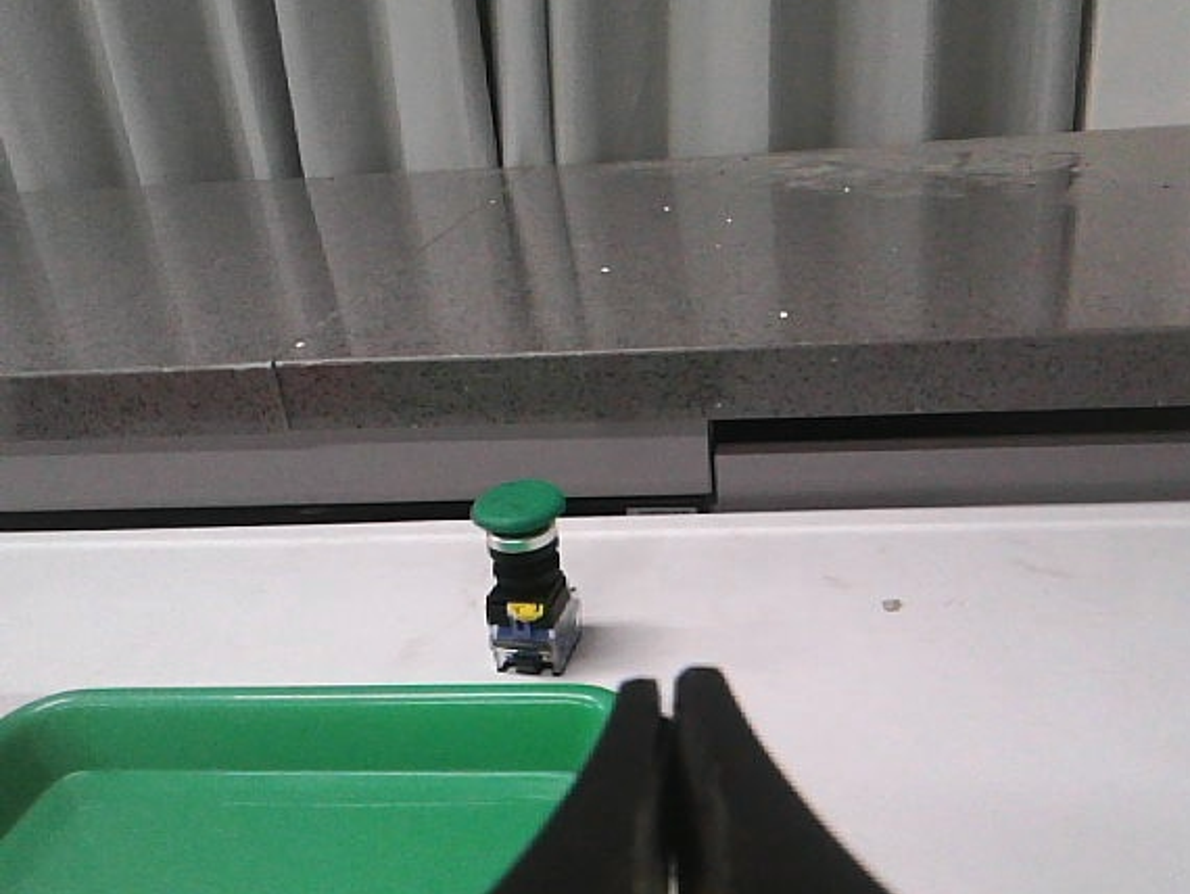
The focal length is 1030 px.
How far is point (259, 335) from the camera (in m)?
0.58
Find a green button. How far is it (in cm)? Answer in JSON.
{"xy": [516, 506], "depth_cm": 41.8}
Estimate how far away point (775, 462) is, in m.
0.56
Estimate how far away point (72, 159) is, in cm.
109.1
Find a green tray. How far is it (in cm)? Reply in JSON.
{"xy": [205, 840], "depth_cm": 36.6}
